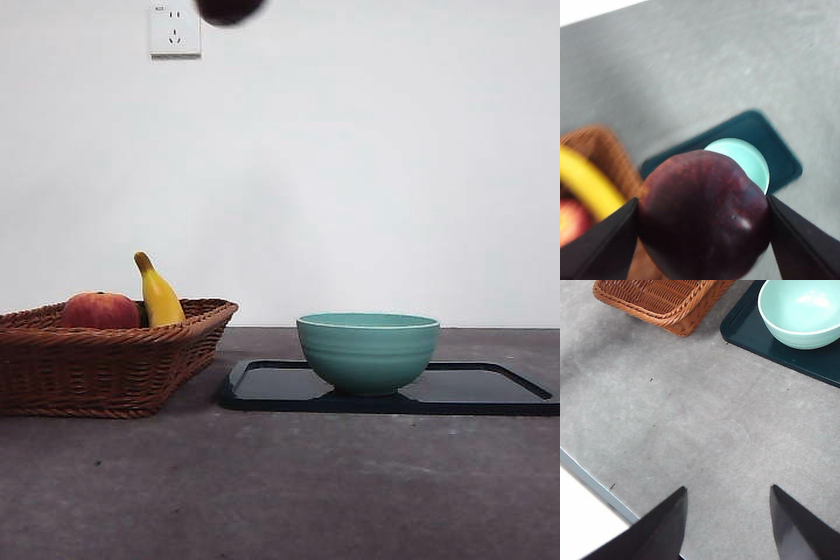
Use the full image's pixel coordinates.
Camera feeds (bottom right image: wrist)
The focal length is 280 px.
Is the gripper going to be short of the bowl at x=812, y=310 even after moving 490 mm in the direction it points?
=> No
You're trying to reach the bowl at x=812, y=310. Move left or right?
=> right
